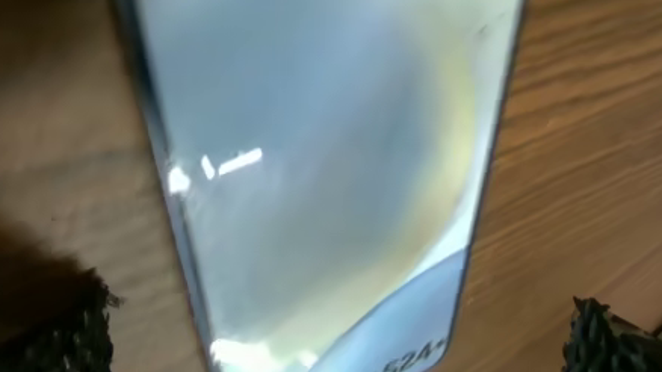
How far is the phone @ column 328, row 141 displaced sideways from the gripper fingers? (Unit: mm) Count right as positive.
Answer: -2
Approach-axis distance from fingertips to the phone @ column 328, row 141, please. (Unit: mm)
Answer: 18
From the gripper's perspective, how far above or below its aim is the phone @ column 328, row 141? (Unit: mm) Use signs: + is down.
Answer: -32
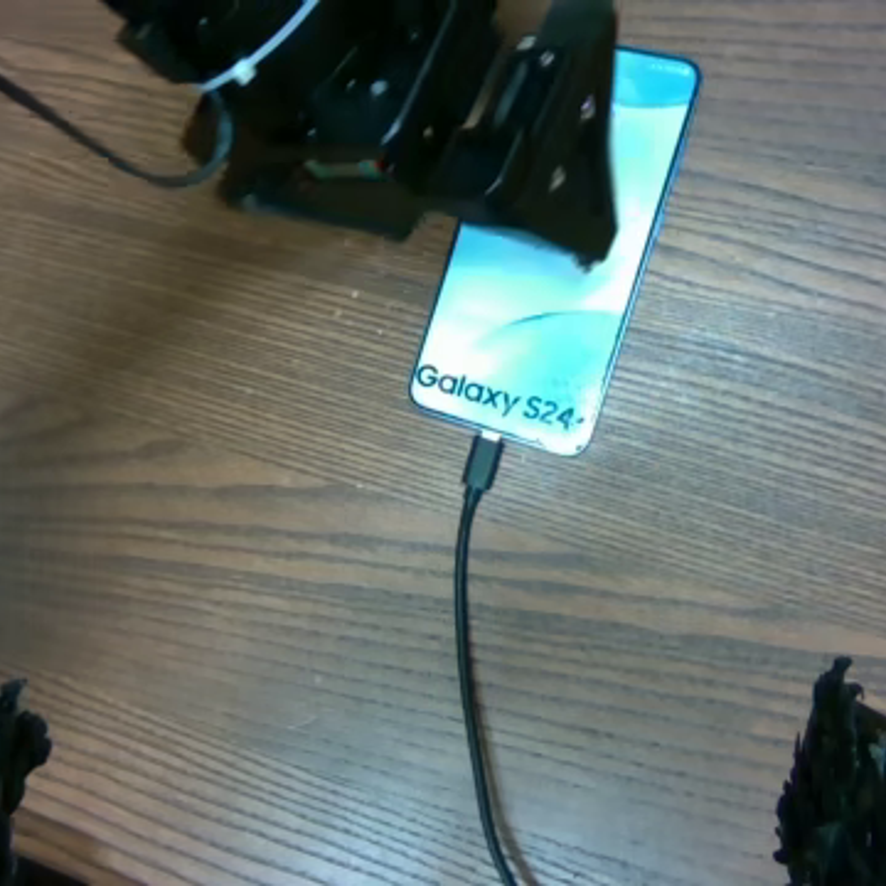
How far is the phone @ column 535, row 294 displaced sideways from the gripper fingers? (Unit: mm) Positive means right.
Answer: +45
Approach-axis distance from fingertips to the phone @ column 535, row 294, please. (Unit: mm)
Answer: 237
